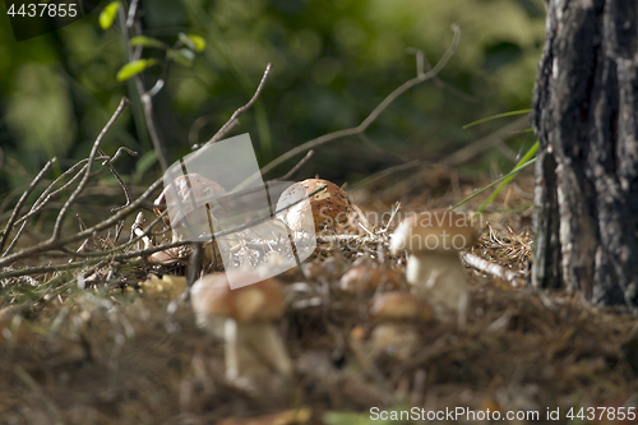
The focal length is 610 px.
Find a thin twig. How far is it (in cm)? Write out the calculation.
Location: (371, 115)
Edge pixels: (262, 174), (458, 41)
Size in the image = sqrt((458 - 262)^2 + (174 - 41)^2) = 237 px
Actual size: about 24.4 cm
Distance = focal length * actual size / size in the image = 610 * 24.4 / 237 = 62.8 cm
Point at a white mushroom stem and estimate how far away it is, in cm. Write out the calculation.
Location: (254, 351)
Edge pixels: (225, 336), (291, 369)
Size in the image = sqrt((291 - 225)^2 + (369 - 336)^2) = 74 px
Actual size: about 5.0 cm
Distance = focal length * actual size / size in the image = 610 * 5.0 / 74 = 41.2 cm
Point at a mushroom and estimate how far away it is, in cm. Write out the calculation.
Location: (245, 326)
Edge pixels: (217, 273), (276, 387)
Size in the image = sqrt((276 - 217)^2 + (387 - 273)^2) = 128 px
Actual size: about 8.6 cm
Distance = focal length * actual size / size in the image = 610 * 8.6 / 128 = 41.0 cm
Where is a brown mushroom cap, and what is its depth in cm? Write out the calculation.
Location: (237, 299)
Edge pixels: (190, 292), (285, 303)
Size in the image = sqrt((285 - 190)^2 + (303 - 292)^2) = 96 px
Actual size: about 6.3 cm
Distance = focal length * actual size / size in the image = 610 * 6.3 / 96 = 40.0 cm
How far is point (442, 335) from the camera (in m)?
0.436
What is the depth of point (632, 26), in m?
0.472
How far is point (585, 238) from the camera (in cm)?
51.1
